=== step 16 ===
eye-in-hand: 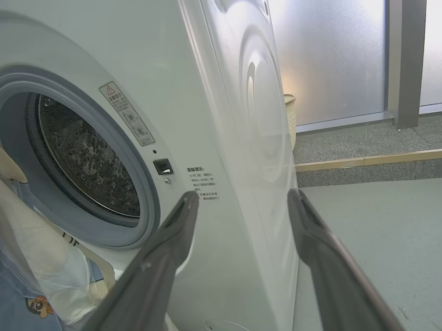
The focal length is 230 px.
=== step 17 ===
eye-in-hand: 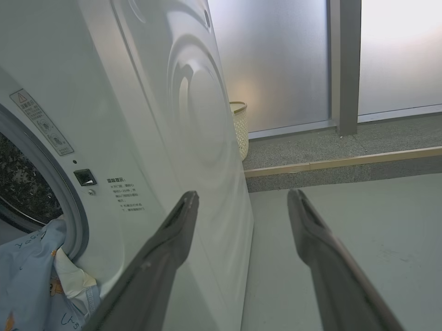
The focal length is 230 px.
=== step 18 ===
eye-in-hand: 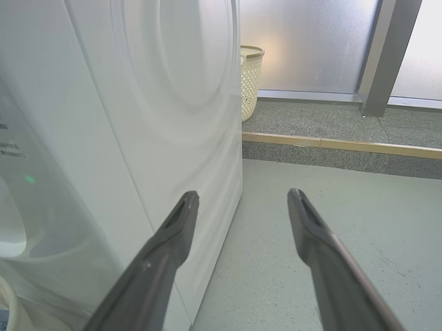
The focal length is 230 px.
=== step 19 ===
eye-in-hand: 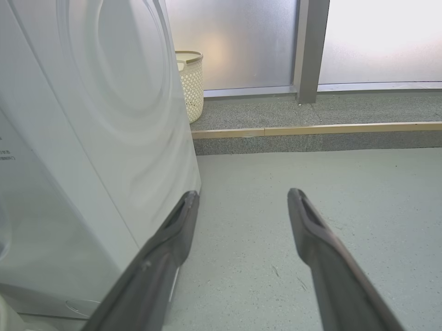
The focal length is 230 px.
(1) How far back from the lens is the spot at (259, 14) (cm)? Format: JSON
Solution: {"result_cm": 95.3}
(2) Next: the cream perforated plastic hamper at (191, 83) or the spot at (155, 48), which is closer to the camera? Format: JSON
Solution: {"result": "spot at (155, 48)"}
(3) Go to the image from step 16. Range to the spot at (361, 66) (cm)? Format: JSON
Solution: {"result_cm": 96.8}
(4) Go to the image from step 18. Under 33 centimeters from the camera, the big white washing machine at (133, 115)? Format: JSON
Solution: {"result": true}
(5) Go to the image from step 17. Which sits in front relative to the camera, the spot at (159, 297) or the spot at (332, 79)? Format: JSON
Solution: {"result": "spot at (159, 297)"}
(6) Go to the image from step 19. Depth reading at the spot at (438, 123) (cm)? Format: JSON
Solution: {"result_cm": 87.3}
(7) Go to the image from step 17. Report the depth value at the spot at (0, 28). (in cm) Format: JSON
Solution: {"result_cm": 22.3}
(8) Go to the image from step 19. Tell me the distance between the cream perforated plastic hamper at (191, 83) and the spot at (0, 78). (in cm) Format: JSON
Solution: {"result_cm": 75.7}
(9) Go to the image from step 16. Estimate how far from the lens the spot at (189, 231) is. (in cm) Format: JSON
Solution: {"result_cm": 9.6}
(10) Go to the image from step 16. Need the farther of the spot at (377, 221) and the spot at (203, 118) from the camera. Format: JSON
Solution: {"result": "spot at (377, 221)"}
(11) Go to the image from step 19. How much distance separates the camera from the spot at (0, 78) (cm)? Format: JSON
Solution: {"result_cm": 19.1}
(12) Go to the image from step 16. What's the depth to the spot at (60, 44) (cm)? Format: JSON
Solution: {"result_cm": 27.3}
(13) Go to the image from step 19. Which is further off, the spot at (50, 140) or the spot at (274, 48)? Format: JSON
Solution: {"result": "spot at (274, 48)"}
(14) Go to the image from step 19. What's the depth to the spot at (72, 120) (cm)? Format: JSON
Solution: {"result_cm": 26.8}
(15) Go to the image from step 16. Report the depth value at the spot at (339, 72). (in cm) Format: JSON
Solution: {"result_cm": 101.2}
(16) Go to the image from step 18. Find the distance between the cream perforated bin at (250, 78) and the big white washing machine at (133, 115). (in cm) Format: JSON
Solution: {"result_cm": 68.2}
